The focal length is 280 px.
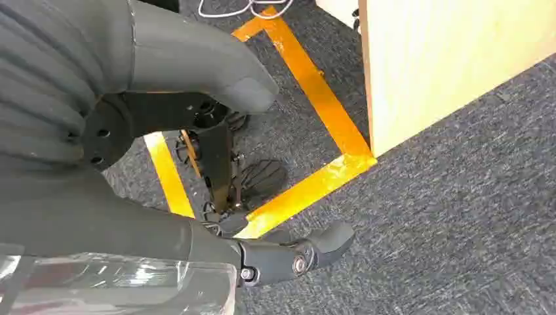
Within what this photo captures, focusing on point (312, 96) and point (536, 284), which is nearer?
point (536, 284)

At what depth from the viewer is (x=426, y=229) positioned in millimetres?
580

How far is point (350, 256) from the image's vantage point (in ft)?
1.99

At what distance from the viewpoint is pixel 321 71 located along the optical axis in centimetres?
75.2

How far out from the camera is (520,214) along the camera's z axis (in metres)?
0.54

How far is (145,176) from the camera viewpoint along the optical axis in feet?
2.73

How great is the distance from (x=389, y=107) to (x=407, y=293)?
0.38m

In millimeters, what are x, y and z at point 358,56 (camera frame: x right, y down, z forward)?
(209, -268, 733)

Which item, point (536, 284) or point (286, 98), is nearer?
point (536, 284)

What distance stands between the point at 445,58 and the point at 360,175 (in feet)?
1.06

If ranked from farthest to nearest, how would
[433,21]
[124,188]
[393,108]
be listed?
[124,188], [393,108], [433,21]

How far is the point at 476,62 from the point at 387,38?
10.33 inches

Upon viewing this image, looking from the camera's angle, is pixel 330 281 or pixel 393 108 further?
pixel 330 281

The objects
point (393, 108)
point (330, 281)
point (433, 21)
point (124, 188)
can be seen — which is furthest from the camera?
point (124, 188)

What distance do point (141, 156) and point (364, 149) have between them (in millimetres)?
644

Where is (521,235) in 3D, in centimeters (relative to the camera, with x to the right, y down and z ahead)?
(46.1, 14.3, 53.2)

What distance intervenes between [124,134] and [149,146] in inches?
26.21

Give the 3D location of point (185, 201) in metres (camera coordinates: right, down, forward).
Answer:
(-0.252, 0.115, 0.772)

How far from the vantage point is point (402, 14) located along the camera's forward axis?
0.26m

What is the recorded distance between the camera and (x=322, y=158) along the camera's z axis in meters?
0.69

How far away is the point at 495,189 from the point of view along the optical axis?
0.56 m

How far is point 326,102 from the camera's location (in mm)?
723

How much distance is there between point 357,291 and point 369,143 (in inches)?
12.85
